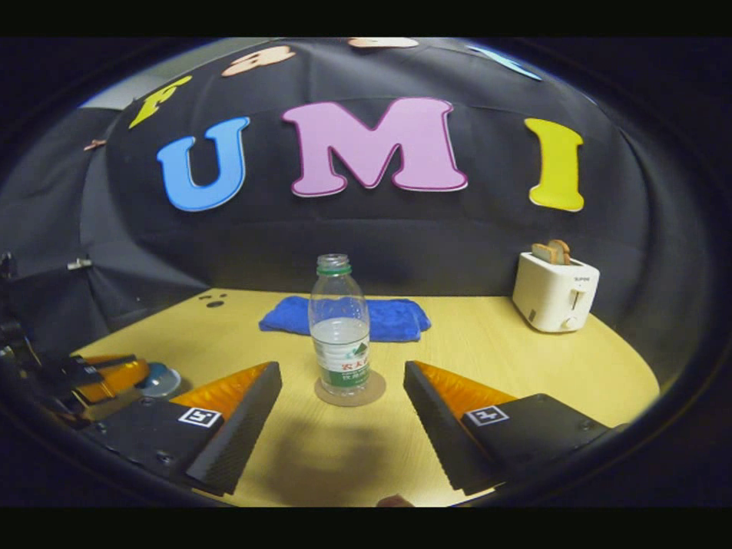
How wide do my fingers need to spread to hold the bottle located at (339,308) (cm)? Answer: Around 6.2 centimeters across.
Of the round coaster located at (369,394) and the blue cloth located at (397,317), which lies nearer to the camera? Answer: the round coaster
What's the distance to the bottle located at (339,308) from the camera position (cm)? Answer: Estimated at 24.7 centimeters.
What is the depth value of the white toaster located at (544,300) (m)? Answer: 0.376 meters, roughly.
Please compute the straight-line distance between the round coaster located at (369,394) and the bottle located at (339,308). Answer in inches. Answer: Somewhere around 6.2 inches.
